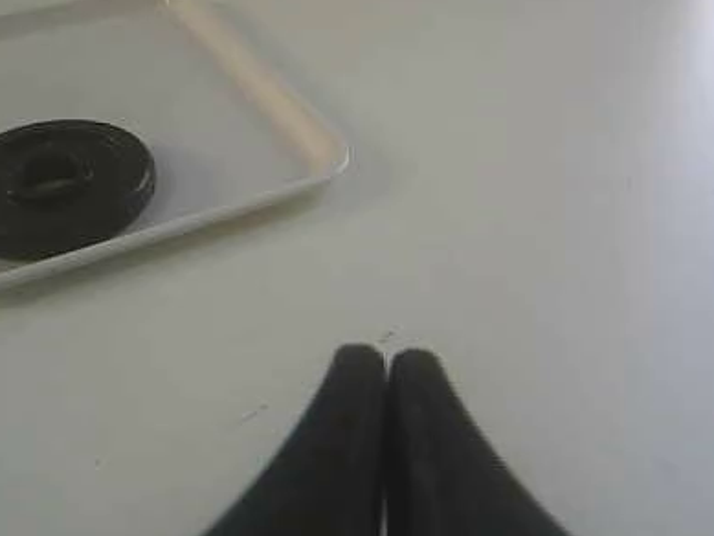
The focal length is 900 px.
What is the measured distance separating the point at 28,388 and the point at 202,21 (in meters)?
0.30

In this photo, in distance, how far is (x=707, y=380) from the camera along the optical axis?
13.40 inches

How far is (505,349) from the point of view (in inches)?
13.99

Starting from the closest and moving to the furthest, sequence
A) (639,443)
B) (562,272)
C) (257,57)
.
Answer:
(639,443) → (562,272) → (257,57)

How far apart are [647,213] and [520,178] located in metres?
0.06

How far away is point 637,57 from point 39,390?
381 mm

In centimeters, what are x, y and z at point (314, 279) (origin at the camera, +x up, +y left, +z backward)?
(-0.5, 1.8, -39.1)

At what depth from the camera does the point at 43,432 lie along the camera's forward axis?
0.34 meters

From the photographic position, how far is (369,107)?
1.638 feet

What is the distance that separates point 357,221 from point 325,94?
121mm

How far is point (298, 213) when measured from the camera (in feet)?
1.40

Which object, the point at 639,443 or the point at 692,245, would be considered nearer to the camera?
the point at 639,443

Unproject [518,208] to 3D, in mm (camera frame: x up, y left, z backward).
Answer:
(28, -76, -423)

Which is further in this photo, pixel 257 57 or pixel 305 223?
pixel 257 57

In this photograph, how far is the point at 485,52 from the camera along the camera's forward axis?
544mm

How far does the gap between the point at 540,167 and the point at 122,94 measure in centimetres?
23.9

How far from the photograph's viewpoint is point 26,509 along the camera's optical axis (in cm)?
31.2

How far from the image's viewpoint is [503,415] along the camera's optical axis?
1.089ft

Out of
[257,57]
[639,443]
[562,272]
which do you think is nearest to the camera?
[639,443]

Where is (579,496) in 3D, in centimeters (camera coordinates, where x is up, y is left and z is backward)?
(-7.4, -7.3, -30.6)

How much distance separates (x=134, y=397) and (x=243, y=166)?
14.8cm

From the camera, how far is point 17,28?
0.56 m
